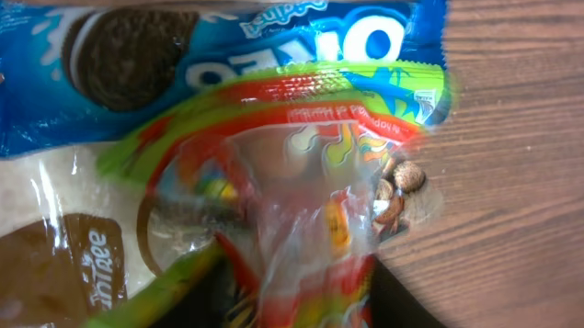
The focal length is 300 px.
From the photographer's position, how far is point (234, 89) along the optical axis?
0.333 ft

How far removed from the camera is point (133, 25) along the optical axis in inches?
3.93

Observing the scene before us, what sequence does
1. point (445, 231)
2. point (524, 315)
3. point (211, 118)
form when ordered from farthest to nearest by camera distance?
point (524, 315) > point (445, 231) > point (211, 118)

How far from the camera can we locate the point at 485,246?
22.7cm

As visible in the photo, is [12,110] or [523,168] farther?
[523,168]

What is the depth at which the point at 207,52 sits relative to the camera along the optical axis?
9.9cm

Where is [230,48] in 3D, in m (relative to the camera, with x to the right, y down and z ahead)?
(-0.020, -0.038, 0.099)

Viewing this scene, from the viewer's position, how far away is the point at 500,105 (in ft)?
0.578

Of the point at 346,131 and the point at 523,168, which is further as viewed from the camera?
the point at 523,168

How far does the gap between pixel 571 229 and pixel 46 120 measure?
344 mm

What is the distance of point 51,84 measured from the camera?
10.2 centimetres

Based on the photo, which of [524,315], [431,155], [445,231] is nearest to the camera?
[431,155]

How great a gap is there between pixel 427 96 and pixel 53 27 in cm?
13.3

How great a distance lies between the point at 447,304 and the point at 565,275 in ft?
0.371

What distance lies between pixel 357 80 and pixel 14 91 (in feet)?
0.390

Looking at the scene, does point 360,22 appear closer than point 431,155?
Yes

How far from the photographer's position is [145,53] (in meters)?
0.101

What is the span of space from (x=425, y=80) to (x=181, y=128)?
9.0 cm

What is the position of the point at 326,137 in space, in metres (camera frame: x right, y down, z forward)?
(0.011, -0.009, 0.098)

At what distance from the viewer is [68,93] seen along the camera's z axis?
103mm

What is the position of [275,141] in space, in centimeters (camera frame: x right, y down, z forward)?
(-0.5, -0.7, 9.4)

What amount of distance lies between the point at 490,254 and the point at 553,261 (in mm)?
69

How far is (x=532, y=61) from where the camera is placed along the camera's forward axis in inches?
6.60
